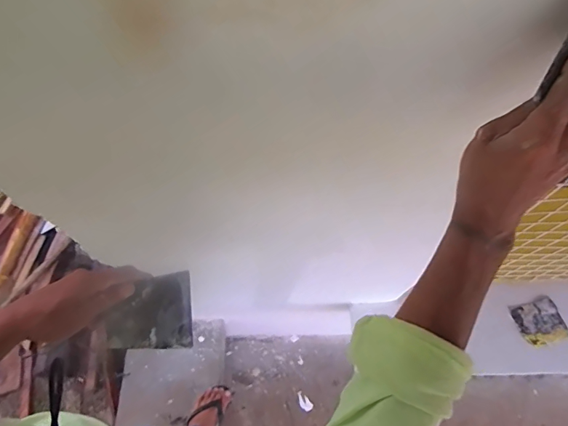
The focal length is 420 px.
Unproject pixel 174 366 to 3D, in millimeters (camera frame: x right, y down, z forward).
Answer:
(-370, 518, 1418)

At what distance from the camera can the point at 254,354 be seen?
190.9 centimetres

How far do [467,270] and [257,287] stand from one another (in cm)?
122.5

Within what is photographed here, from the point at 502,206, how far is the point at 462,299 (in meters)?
0.078

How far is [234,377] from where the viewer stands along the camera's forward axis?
6.133 feet

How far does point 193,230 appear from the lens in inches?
56.77

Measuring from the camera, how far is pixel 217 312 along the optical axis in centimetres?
151.2

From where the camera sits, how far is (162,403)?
1377mm

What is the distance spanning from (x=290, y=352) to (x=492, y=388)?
35.61 inches

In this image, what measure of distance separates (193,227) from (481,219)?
120.3 centimetres

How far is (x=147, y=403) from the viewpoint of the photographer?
136.8cm

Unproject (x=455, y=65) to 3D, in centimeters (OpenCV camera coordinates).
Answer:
(14.2, -12.2, 34.9)

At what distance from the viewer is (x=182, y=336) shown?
0.512 m

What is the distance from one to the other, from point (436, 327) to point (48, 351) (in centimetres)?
228.9

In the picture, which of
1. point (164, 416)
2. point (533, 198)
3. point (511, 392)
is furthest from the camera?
point (511, 392)

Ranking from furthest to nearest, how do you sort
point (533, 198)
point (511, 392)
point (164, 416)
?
1. point (511, 392)
2. point (164, 416)
3. point (533, 198)

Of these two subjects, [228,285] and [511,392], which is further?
[511,392]

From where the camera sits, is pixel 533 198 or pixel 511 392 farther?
pixel 511 392

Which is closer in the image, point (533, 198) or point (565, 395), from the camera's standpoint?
point (533, 198)

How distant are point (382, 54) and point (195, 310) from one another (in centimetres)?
129.5

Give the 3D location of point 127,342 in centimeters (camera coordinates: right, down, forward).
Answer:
(-18.5, 15.3, 49.9)

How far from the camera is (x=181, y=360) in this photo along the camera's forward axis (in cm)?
142.7

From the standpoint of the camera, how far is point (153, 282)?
1.633 feet
